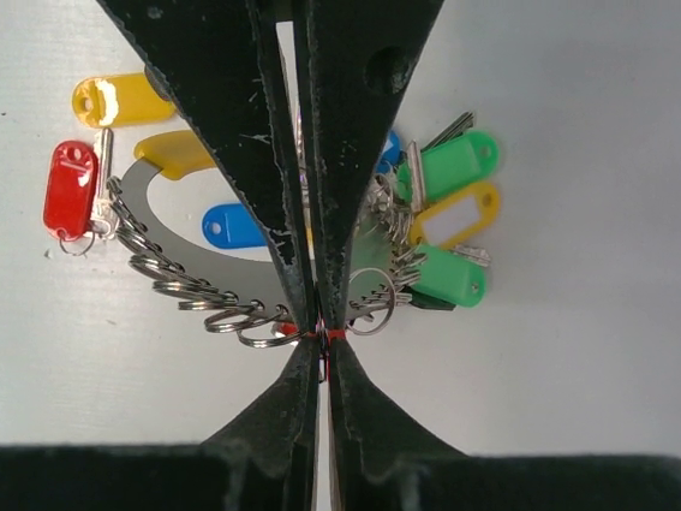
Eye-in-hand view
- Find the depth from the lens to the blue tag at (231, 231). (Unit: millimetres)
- roughly 250 mm
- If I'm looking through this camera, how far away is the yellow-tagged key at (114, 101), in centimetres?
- roughly 23.5 cm
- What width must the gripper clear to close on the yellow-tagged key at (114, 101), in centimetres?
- roughly 2.2 cm
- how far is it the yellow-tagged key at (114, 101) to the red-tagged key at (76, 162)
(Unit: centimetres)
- roughly 3.5 cm
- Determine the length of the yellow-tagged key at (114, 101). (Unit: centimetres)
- roughly 4.1 cm
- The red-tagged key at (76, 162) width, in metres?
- roughly 0.023 m
